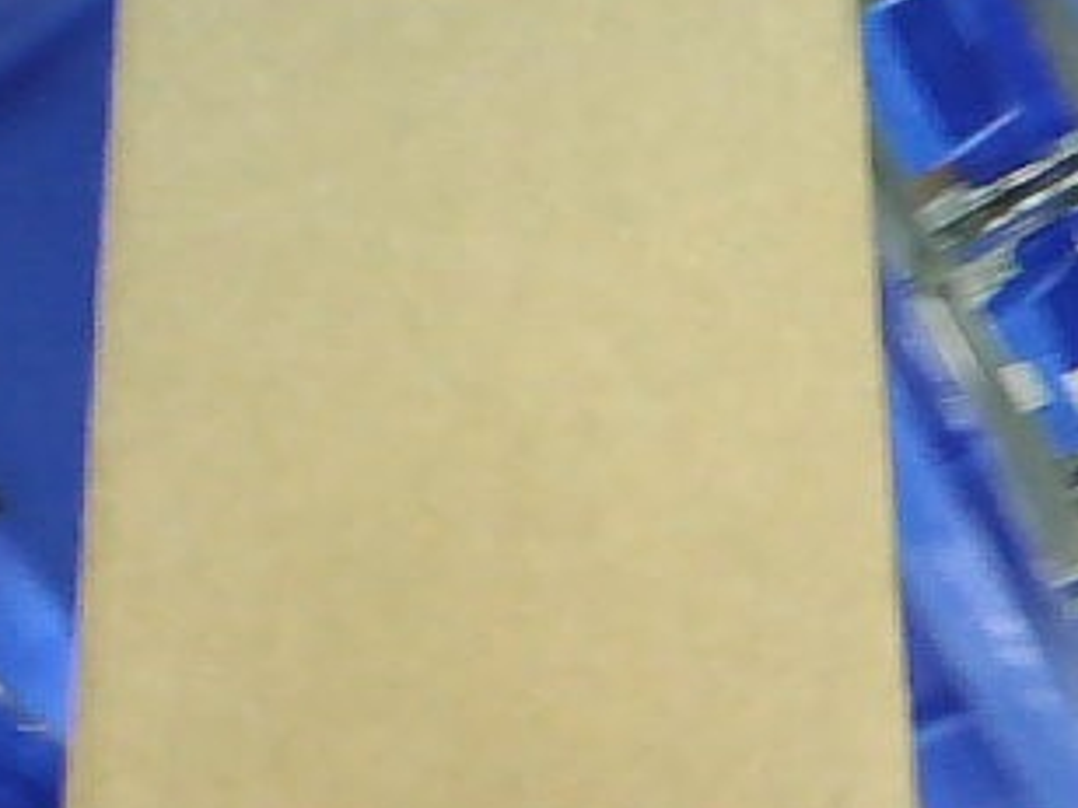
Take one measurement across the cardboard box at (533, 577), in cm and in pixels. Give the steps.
Actual span ≈ 4.6 cm
Opposite edges: (85, 577), (897, 577)
Apparent span = 897 − 85 = 812 px
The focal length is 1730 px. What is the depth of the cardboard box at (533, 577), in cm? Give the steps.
Depth = focal length × actual span ÷ apparent span = 1730 × 4.6 ÷ 812 = 9.8 cm
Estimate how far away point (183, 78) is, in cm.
10.5
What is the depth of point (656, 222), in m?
0.101
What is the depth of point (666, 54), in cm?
10.4
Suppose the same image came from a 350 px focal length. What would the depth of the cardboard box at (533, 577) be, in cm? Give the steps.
Depth = focal length × actual span ÷ apparent span = 350 × 4.6 ÷ 812 = 2.0 cm
